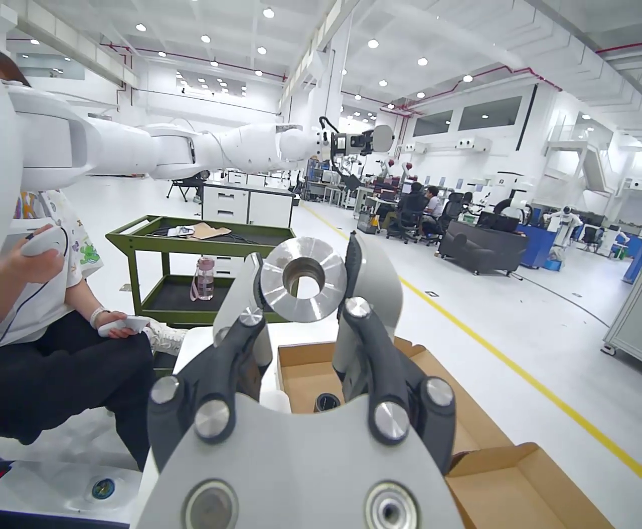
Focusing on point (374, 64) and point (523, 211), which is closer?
point (523, 211)

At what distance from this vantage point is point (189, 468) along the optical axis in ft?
0.158

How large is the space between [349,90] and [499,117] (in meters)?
3.676

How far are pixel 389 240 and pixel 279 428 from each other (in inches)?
168.14

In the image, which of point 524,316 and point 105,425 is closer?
point 105,425

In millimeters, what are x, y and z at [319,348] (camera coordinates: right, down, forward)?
(13, 246, 617)

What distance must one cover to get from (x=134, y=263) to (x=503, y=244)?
12.288 ft

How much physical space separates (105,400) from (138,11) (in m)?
6.679

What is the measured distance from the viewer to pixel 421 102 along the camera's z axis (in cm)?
634.2

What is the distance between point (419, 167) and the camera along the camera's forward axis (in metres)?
6.493

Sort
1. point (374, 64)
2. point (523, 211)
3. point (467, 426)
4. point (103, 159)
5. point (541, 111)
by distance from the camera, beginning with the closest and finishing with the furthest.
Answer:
point (103, 159)
point (467, 426)
point (523, 211)
point (541, 111)
point (374, 64)

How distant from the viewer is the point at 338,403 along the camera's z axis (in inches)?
18.06

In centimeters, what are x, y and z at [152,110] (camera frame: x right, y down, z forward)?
(-418.2, -369.6, 600.1)

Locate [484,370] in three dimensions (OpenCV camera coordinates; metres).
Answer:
(1.087, 0.748, 1.453)

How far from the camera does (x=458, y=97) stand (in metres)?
5.770

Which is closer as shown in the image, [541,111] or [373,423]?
[373,423]

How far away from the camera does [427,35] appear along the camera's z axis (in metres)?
3.908

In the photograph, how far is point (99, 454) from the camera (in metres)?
0.783

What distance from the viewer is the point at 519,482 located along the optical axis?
0.373m

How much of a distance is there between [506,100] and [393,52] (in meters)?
2.701

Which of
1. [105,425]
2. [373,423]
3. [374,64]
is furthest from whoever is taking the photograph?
[374,64]

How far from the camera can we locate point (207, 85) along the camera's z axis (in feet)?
20.263

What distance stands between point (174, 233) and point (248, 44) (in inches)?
248.14
